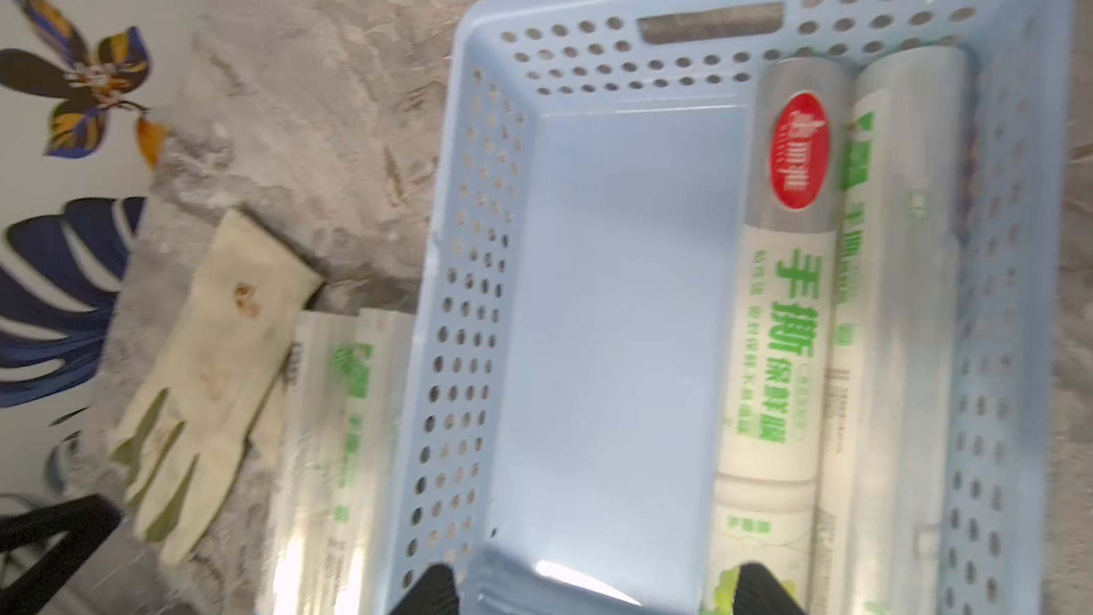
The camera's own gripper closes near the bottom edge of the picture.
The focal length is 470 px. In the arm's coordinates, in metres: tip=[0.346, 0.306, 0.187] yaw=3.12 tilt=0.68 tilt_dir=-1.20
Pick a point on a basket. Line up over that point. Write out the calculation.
Basket: at (459, 322)
Going straight down, the gripper lands at: (698, 477)
Error right in the image ≈ -0.124 m
Error up in the image ≈ 0.078 m
Image right, in the arm's axes = (cos(yaw), sin(yaw)) = (cos(3.12), sin(3.12)) = (-1.000, 0.022)
Image up, in the arm's axes = (-sin(yaw), cos(yaw)) = (-0.022, -1.000)
Move = error right * image right + error up * image up = -0.124 * (-1.000, 0.022) + 0.078 * (-0.022, -1.000) = (0.122, -0.081) m
Target = tip + move = (0.346, 0.306) + (0.122, -0.081) = (0.468, 0.225) m
Distance to move = sqrt(0.122^2 + (-0.081)^2) = 0.146 m
Lined up before moving (within 0.02 m)? 0.146 >= 0.02, so no
